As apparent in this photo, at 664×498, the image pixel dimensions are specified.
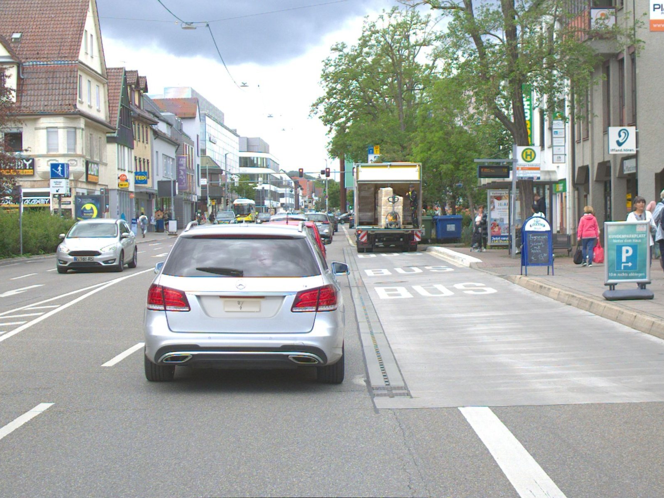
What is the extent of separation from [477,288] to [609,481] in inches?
815

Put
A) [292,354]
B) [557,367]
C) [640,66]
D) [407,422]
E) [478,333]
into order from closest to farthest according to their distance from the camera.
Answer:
[407,422], [292,354], [557,367], [478,333], [640,66]

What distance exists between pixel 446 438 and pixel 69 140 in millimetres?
70608

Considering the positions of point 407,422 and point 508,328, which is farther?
point 508,328

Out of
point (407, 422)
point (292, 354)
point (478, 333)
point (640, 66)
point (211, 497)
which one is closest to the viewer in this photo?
point (211, 497)

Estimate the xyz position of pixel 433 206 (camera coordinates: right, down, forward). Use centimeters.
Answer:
(426, -177, 6011)

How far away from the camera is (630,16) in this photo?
4615 centimetres

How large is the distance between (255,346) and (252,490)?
3762 millimetres

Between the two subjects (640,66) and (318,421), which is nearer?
(318,421)

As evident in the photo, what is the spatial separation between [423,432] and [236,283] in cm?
241

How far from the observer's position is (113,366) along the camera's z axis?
14601mm

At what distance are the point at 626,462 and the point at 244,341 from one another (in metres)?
3.80

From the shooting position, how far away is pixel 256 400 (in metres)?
12.0

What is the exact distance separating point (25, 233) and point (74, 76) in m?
27.0

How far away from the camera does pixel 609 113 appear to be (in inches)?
1977

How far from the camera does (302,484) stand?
8203mm

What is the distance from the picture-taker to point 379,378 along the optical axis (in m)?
13.9

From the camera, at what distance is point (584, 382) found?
13165mm

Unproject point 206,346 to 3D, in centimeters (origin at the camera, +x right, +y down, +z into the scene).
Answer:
(-104, 80, 1173)

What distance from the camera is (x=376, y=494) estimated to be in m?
7.93

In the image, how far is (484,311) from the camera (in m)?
22.6

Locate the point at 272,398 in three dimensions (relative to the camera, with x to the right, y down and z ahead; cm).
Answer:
(-50, 126, 1208)

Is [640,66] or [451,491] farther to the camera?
[640,66]
